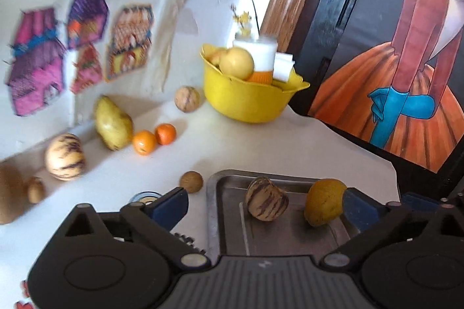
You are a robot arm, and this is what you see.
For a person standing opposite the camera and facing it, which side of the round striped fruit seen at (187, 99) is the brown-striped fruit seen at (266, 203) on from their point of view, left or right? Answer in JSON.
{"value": "left"}
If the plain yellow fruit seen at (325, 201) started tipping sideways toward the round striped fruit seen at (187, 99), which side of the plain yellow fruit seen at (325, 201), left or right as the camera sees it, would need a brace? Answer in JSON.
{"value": "left"}
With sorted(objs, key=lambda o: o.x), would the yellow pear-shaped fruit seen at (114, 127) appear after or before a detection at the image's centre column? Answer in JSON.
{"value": "before"}
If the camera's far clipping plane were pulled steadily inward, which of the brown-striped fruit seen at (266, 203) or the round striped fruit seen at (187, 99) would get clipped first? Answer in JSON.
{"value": "the round striped fruit"}
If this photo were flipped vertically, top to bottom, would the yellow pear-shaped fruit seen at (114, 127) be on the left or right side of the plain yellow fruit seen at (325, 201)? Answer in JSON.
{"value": "left"}
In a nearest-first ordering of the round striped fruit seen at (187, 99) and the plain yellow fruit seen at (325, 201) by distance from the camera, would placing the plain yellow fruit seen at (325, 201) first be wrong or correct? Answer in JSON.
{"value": "correct"}
